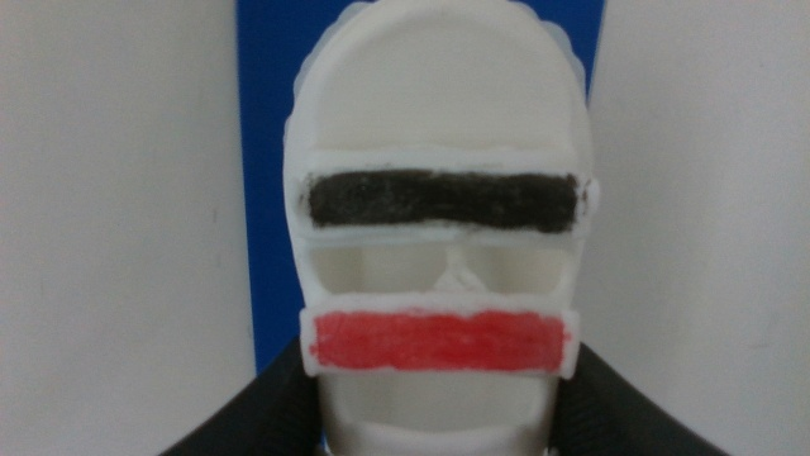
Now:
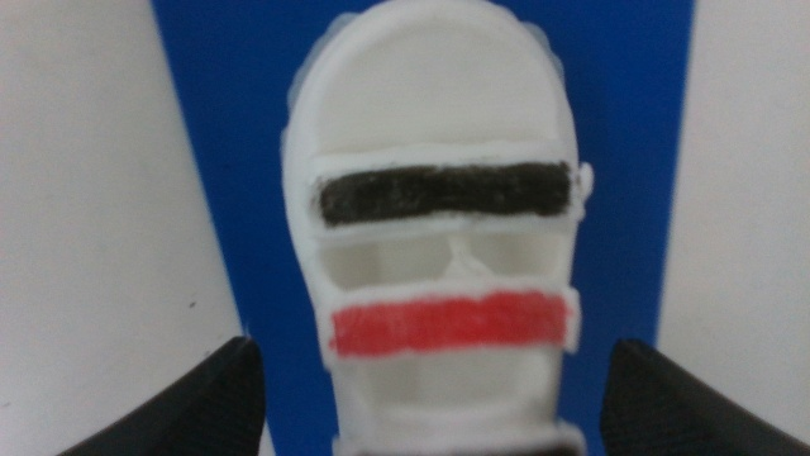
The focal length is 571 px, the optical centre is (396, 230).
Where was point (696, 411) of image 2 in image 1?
on the gripper
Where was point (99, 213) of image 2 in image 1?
[157, 139]
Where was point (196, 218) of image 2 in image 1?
[230, 153]
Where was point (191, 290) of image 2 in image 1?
[217, 209]
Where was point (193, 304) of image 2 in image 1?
[216, 221]
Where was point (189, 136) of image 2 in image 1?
[234, 90]
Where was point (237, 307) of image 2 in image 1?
[248, 228]
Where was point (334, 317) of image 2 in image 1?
moved
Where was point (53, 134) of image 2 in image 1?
[135, 74]
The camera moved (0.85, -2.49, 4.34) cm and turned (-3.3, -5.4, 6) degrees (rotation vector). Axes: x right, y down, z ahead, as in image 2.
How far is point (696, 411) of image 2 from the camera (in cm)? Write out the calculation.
In image 1: it moves with the camera, so can't triangulate
Depth ≈ 8.7 cm
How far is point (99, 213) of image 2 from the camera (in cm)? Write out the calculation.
In image 1: (157, 139)
Lens distortion: small
Corrected for the turn = (157, 139) rotated by (3.3, 5.4, -6) degrees = (206, 131)
Disparity in x = 206 − 99 = 107 px
Pixels from centre = 206 − 396 = -190 px
Depth = (focal length × move right − pixels from centre × move ahead) / disparity = (571 × 0.85 − (-190) × 4.34) / 107 = (485.35 − (-824.6)) / 107 = 1309.95 / 107 = 12.2 cm
